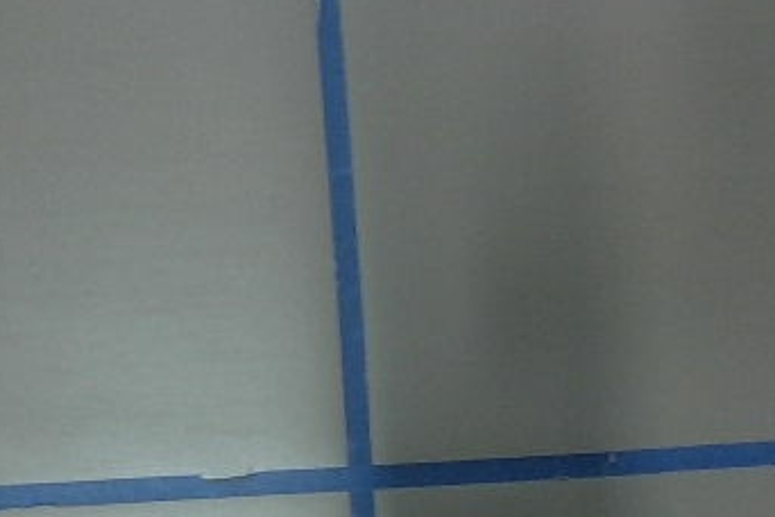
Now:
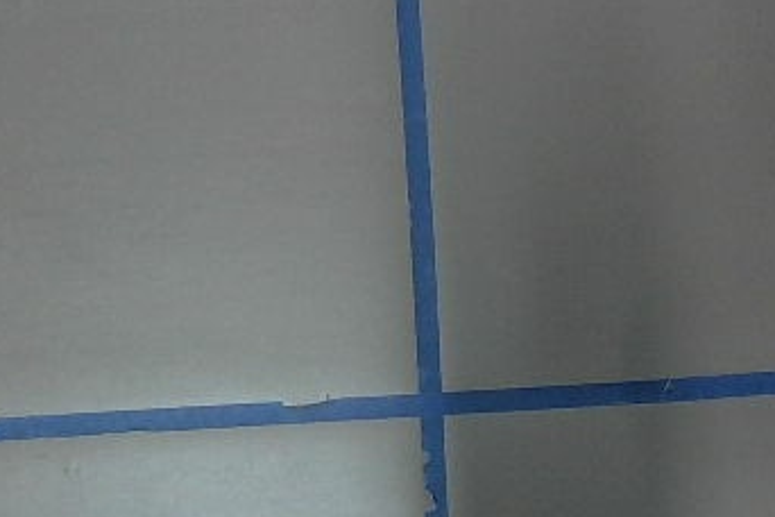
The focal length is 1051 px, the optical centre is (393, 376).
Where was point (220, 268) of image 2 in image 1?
[134, 333]
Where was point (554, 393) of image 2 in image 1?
[492, 466]
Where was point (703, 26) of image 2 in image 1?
[653, 77]
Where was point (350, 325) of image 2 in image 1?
[274, 394]
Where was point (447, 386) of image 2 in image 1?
[378, 459]
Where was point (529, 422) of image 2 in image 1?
[466, 497]
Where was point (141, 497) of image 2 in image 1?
out of view
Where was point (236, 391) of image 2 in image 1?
[152, 464]
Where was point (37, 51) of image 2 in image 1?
out of view
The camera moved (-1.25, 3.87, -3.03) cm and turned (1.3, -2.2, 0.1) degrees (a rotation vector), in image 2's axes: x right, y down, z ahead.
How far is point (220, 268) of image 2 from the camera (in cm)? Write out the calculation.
Same point in image 1: (134, 333)
Lens distortion: small
Corrected for the turn = (134, 333) rotated by (-1.3, 2.2, -0.1) degrees = (177, 358)
Shift in y = 358 − 268 = 90 px
Pixels from centre = 358 − 376 = -18 px
Depth = (focal length × move down − pixels from centre × move ahead) / shift = (1051 × 3.87 − (-18) × (-3.03)) / 90 = (4067.37 − 54.54) / 90 = 4012.83 / 90 = 44.6 cm
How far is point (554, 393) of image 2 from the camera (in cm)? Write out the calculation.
Same point in image 1: (492, 466)
Lens distortion: small
Corrected for the turn = (492, 466) rotated by (-1.3, 2.2, -0.1) degrees = (533, 490)
Shift in y = 490 − 393 = 97 px
Pixels from centre = 490 − 376 = 114 px
Depth = (focal length × move down − pixels from centre × move ahead) / shift = (1051 × 3.87 − 114 × (-3.03)) / 97 = (4067.37 − (-345.42)) / 97 = 4412.79 / 97 = 45.5 cm
